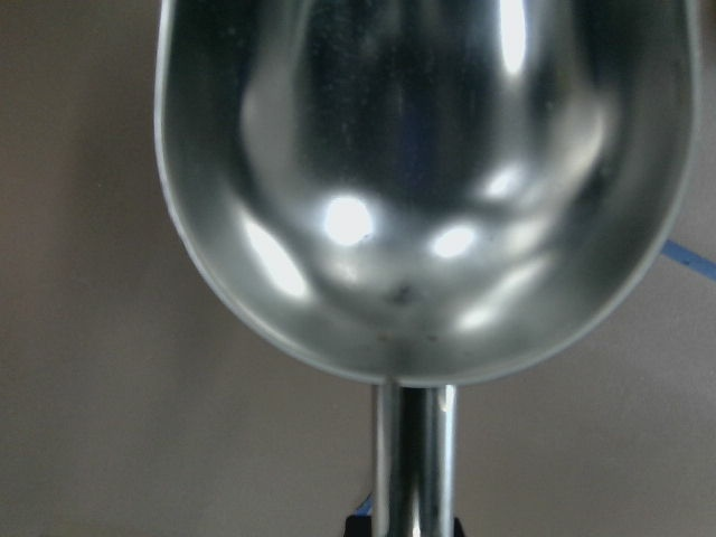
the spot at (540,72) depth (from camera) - 0.120 metres
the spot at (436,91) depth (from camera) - 0.121 metres
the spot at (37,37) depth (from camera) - 0.248 metres
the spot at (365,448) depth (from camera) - 0.345 metres
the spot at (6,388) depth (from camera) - 0.301 metres
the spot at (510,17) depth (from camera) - 0.117 metres
